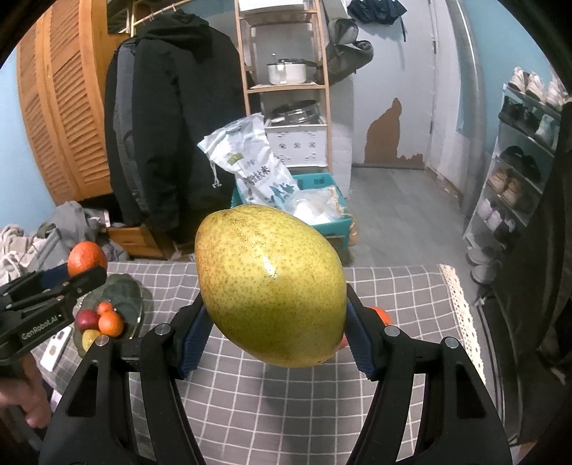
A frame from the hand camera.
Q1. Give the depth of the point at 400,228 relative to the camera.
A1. Relative to the camera, the point at 400,228 sits at a depth of 105.9 cm.

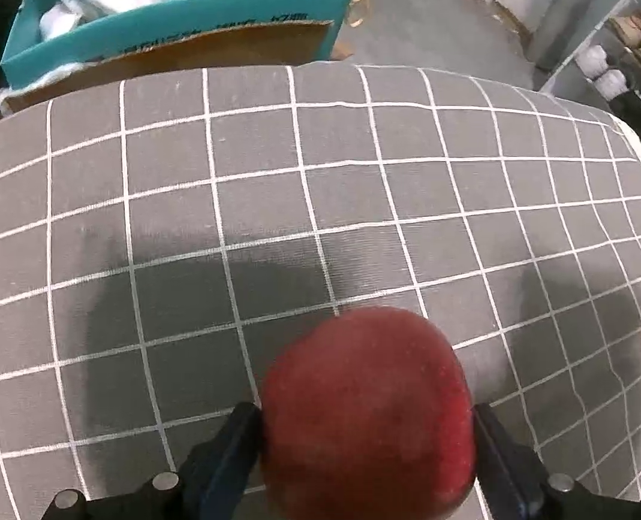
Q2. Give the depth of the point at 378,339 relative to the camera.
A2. Relative to the camera, the point at 378,339 sits at a depth of 9.3 cm.

